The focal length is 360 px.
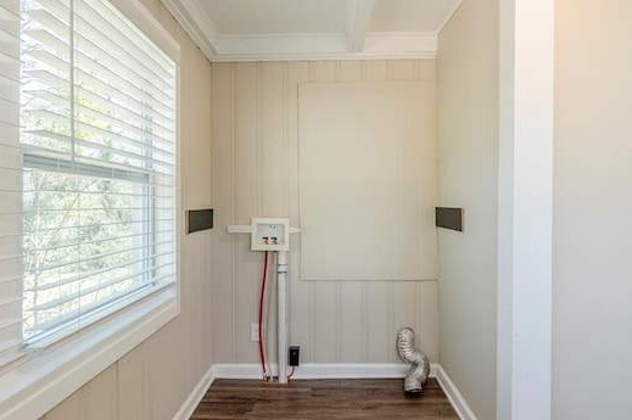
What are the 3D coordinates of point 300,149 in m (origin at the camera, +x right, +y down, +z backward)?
(-0.11, -0.43, -2.52)

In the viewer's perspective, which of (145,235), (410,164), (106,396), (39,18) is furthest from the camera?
(410,164)

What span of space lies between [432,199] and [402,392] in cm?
130

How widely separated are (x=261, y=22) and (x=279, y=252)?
1499mm

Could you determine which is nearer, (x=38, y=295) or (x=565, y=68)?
(x=38, y=295)

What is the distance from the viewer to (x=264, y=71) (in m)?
2.52

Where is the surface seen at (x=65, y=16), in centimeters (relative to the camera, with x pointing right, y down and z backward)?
(-80, -61, -114)

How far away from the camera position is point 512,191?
55.1 inches

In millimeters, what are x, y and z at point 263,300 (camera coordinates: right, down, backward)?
(-370, 638, -2529)

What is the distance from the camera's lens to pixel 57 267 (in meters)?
1.11

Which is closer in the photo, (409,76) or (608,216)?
(608,216)

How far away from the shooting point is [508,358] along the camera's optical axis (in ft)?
4.68

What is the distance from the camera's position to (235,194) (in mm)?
2541

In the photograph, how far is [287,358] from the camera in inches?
97.8

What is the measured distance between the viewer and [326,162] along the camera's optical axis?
8.27 feet

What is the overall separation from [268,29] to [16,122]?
69.8 inches

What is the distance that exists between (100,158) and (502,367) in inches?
70.9

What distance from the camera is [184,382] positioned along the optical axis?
2049 millimetres

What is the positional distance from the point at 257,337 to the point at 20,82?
2031mm

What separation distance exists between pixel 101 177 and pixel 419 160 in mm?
1932

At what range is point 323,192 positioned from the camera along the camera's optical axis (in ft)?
8.27

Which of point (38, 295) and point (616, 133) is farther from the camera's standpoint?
point (616, 133)

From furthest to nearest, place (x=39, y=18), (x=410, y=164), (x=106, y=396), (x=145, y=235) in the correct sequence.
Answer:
1. (x=410, y=164)
2. (x=145, y=235)
3. (x=106, y=396)
4. (x=39, y=18)
